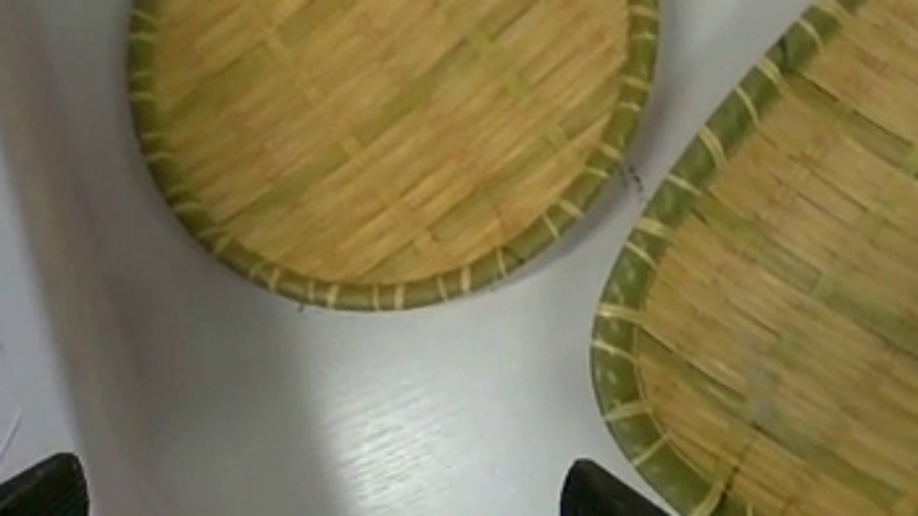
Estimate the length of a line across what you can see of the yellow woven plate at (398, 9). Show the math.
True size ~ 17.5 cm
Opposite edges: (132, 42), (656, 42)
Size in pixels = 656 - 132 = 524 px
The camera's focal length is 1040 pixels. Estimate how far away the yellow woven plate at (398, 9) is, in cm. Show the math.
Distance = focal length * true size / size in pixels = 1040 * 17.5 / 524 = 34.7 cm
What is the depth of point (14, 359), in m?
0.265
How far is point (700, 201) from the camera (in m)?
0.304
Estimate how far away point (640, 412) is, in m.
0.304
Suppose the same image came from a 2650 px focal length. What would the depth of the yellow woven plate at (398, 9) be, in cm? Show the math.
Distance = focal length * true size / size in pixels = 2650 * 17.5 / 524 = 88.5 cm
